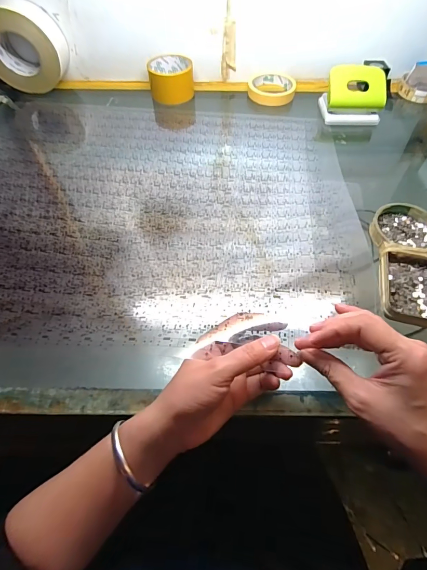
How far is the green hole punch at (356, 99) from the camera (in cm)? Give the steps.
Opposite edges: (319, 98), (387, 97)
True span ≈ 12.6 cm
Apparent span = √((387 - 319)² + (98 - 97)²) = 68 px
Focal length ≈ 320 px
Depth = focal length × true span / apparent span = 320 × 12.6 / 68 = 59.3 cm
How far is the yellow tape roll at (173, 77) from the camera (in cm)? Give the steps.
Opposite edges: (170, 54), (170, 106)
True span ≈ 10.3 cm
Apparent span = 106 - 54 = 52 px
Depth = focal length × true span / apparent span = 320 × 10.3 / 52 = 63.4 cm
